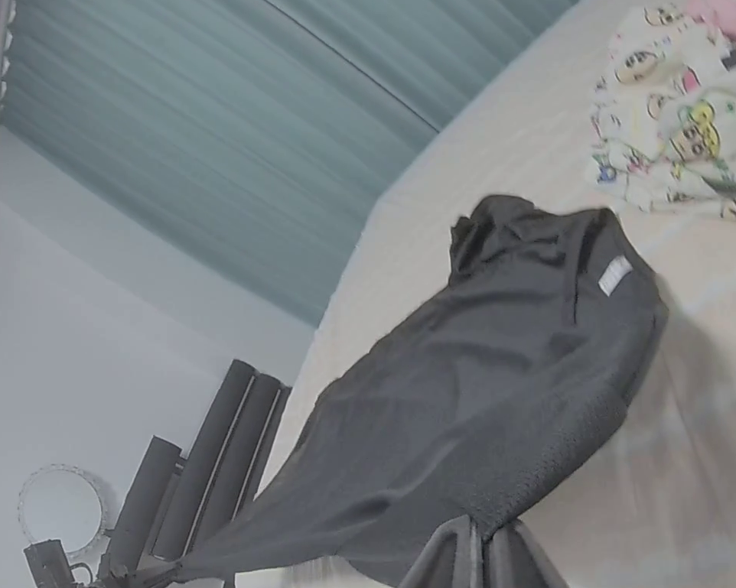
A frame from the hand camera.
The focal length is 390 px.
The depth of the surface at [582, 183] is 0.396 meters.
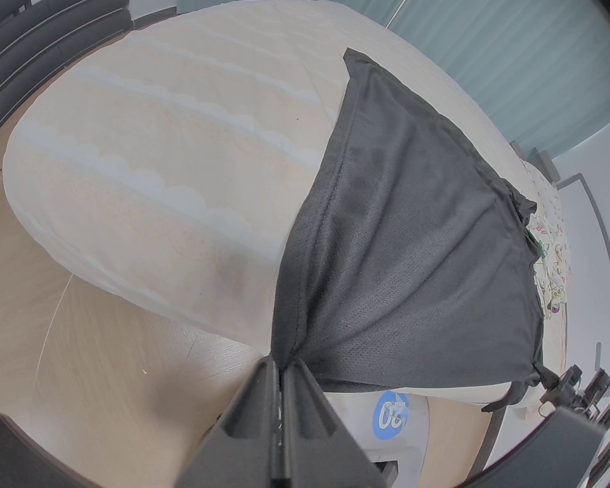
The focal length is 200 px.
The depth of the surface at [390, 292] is 0.130 meters.
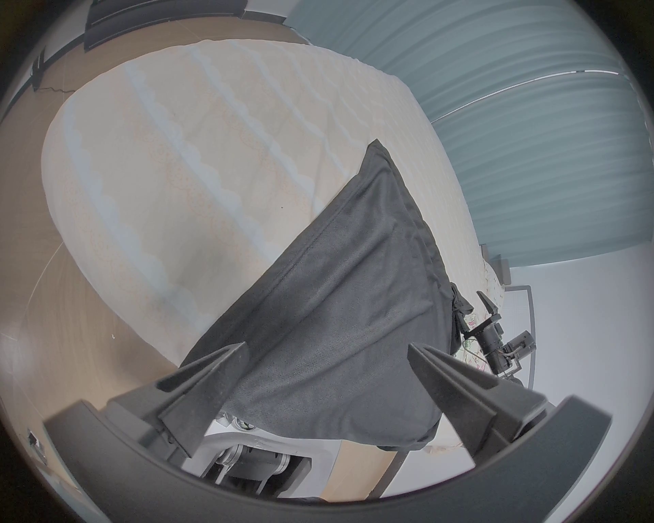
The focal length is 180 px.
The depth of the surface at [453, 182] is 0.834 meters.
